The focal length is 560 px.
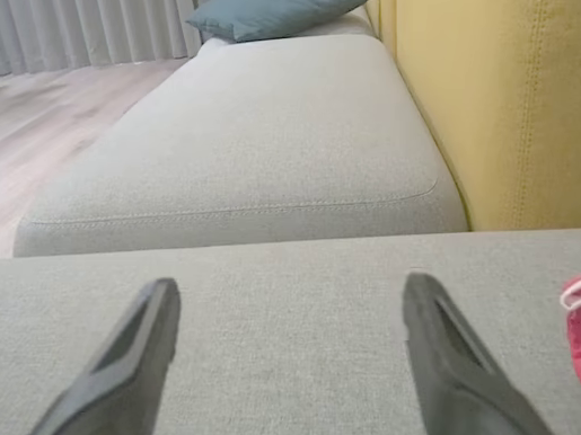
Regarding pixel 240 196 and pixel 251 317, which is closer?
pixel 251 317

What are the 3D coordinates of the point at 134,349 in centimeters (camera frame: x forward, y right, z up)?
(8.5, -2.4, -2.1)

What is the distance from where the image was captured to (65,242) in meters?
0.655

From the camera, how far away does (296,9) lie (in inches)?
65.52

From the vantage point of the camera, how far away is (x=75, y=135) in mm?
2289

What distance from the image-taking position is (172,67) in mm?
3514

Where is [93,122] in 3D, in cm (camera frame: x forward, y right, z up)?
(246.7, -87.4, 42.1)

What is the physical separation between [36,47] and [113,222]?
375.1 cm

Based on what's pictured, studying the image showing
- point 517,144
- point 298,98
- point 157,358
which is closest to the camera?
point 157,358

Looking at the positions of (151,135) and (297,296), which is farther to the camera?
(151,135)

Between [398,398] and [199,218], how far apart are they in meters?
0.409

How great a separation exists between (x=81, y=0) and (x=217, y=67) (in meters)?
2.935

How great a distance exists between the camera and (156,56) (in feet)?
12.551

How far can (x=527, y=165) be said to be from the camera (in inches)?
21.63

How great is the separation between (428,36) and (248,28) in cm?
79.7

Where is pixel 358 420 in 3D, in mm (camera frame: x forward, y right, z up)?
(266, 33, -99)

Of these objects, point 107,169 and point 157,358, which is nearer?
point 157,358

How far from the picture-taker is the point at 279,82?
3.437ft

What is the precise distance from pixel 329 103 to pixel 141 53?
3.246 metres

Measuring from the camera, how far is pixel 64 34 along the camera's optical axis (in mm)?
3814

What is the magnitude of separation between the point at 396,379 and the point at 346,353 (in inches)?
1.34

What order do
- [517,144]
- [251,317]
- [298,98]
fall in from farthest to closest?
[298,98]
[517,144]
[251,317]

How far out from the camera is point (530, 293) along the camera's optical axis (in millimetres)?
356
